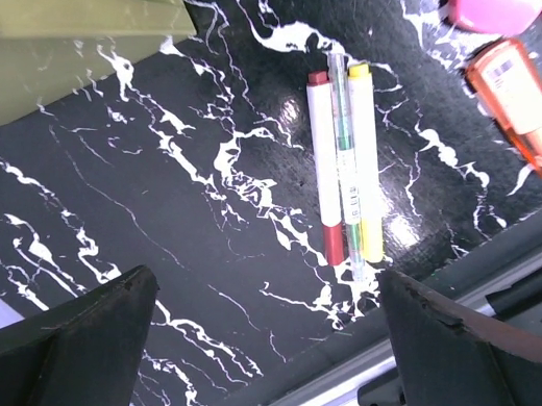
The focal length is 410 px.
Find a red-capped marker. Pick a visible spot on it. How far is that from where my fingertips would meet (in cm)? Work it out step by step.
Where the fingertips would meet: at (269, 277), depth ~ 14.9 cm
Red-capped marker: at (318, 87), depth ~ 22.6 cm
Ahead = object depth - fingertip depth = 22.6 - 14.9 = 7.7 cm
Right of the fingertips ~ 2.6 cm
Down from the fingertips ~ -9.6 cm
Total distance = sqrt(ahead**2 + right**2 + down**2) = sqrt(7.7**2 + 2.6**2 + (-9.6)**2) = 12.6 cm
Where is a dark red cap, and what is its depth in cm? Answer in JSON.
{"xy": [334, 252], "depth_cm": 26.9}
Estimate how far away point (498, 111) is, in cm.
21.6
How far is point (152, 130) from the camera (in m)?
0.261
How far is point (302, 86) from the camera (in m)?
0.236
